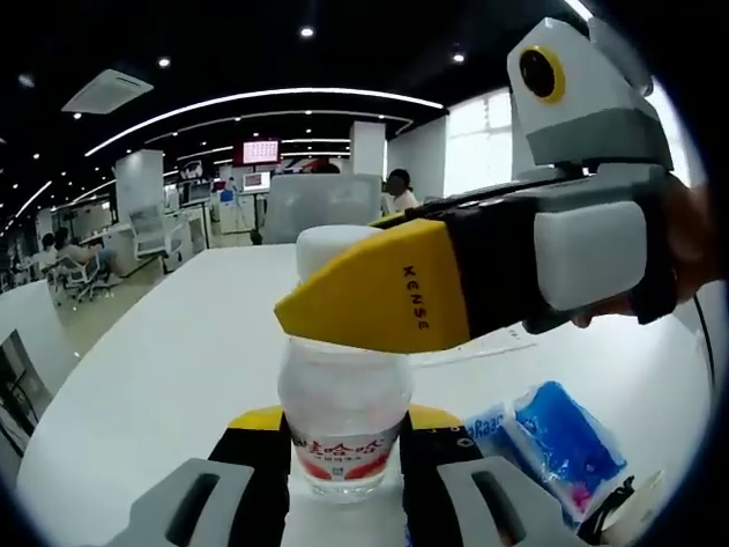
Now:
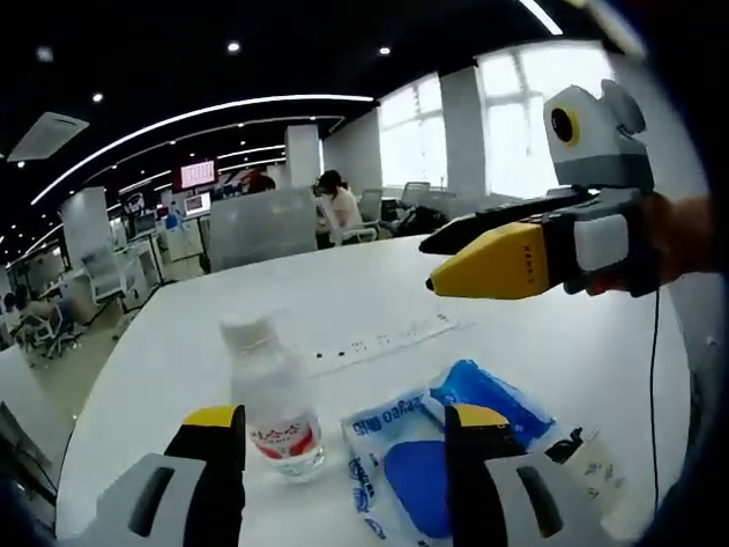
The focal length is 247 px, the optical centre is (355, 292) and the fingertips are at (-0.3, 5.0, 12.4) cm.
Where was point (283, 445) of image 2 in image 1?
[343, 465]
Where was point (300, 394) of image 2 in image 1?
[397, 401]
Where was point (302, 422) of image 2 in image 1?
[386, 438]
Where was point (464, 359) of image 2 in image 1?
[552, 381]
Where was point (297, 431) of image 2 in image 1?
[374, 450]
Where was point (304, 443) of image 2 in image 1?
[374, 465]
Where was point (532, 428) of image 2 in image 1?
[604, 469]
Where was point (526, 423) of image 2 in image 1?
[599, 463]
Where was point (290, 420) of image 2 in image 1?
[375, 434]
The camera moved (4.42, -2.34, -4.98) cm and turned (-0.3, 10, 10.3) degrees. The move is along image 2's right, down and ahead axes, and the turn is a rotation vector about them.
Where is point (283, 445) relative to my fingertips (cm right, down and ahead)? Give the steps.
Same point in image 1: (343, 465)
Lens distortion: too large to triangulate
Depth by eye ~ 14.6 cm
Right of the camera ~ -5.1 cm
Down from the camera ~ 11.0 cm
From the fingertips = (right, down, depth) - fingertips = (-5.1, 11.0, 14.6) - (-0.3, 5.0, 12.4) = (-4.8, 6.0, 2.2) cm
Is that point where the fingertips would close? no
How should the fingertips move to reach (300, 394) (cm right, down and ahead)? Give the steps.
Same point in image 1: (397, 401)
Lens distortion: too large to triangulate
Depth by eye ~ 15.3 cm
Right of the camera ~ -3.6 cm
Down from the camera ~ 6.9 cm
From the fingertips = (right, down, depth) - fingertips = (-3.6, 6.9, 15.3) - (-0.3, 5.0, 12.4) = (-3.3, 1.9, 2.9) cm
Is that point where the fingertips would close? no
